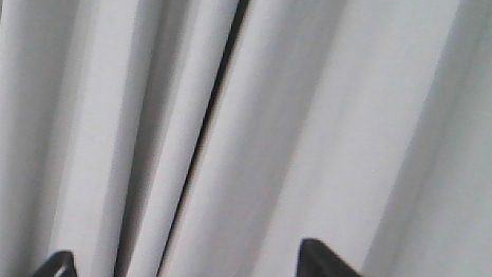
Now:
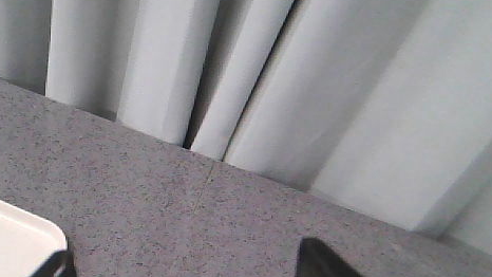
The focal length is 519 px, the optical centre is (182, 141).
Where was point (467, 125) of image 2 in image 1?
[342, 254]
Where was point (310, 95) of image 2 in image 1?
[215, 244]
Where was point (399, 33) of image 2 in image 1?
[275, 186]
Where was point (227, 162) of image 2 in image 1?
out of view
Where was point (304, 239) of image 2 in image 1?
out of view
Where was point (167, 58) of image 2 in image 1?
[88, 225]
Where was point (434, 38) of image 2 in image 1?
[301, 187]
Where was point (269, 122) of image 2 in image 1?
[184, 273]
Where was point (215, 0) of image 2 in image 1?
[126, 172]
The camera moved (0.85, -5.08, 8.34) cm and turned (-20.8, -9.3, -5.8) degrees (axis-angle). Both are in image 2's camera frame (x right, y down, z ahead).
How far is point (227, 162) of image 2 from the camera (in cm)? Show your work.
Match in image 1: out of view, so can't triangulate
Depth ≈ 63.7 cm
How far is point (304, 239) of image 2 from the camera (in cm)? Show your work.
Match in image 1: out of view, so can't triangulate
Depth ≈ 56.8 cm
